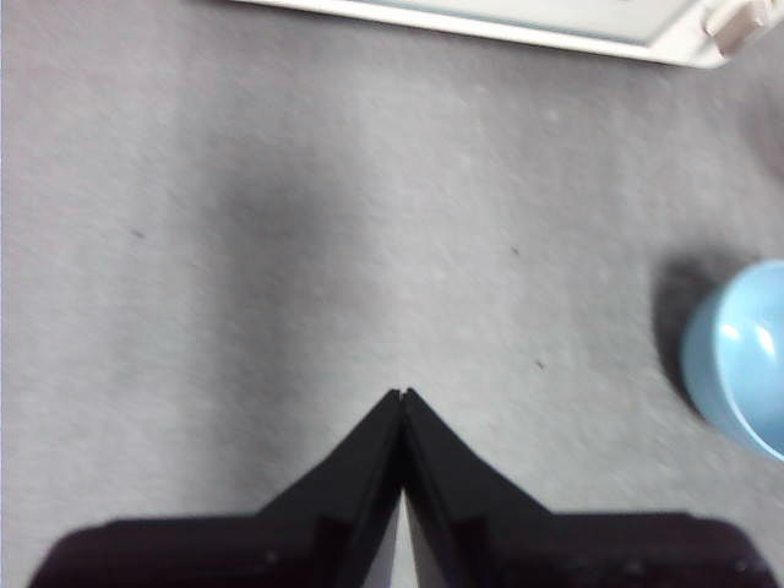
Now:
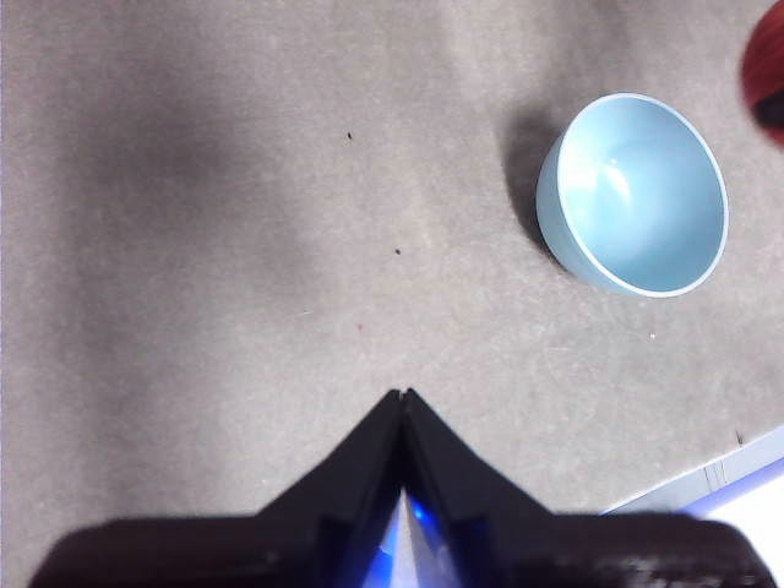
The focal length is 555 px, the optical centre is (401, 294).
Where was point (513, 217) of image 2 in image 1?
[655, 354]
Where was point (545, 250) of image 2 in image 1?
[682, 392]
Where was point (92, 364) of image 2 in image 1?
[265, 410]
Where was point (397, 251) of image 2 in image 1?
[539, 364]
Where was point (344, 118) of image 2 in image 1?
[513, 235]
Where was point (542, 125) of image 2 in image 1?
[696, 273]
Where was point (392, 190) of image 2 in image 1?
[545, 307]
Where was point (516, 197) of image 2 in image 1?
[661, 336]
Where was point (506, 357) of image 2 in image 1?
[628, 492]
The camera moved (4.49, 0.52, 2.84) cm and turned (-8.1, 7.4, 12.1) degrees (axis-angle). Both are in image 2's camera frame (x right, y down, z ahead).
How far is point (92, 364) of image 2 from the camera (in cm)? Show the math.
Match in image 1: (265, 410)
Lens distortion: small
With the camera's turn undone = (265, 410) rotated by (8.1, -7.4, -12.1) degrees = (211, 367)
Parallax in x = 211 - 92 = 119 px
Pixels from centre = 211 - 401 = -190 px
Depth = (focal length * move right - pixels from centre * move ahead) / parallax = (555 * 4.49 - (-190) * 2.84) / 119 = (2491.95 - (-539.6)) / 119 = 3031.55 / 119 = 25.5 cm
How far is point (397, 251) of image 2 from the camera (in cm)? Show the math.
Match in image 1: (539, 364)
Lens distortion: small
With the camera's turn undone = (539, 364) rotated by (8.1, -7.4, -12.1) degrees = (468, 263)
Parallax in x = 468 - 397 = 71 px
Pixels from centre = 468 - 401 = 67 px
Depth = (focal length * move right - pixels from centre * move ahead) / parallax = (555 * 4.49 - 67 * 2.84) / 71 = (2491.95 - 190.28) / 71 = 2301.67 / 71 = 32.4 cm
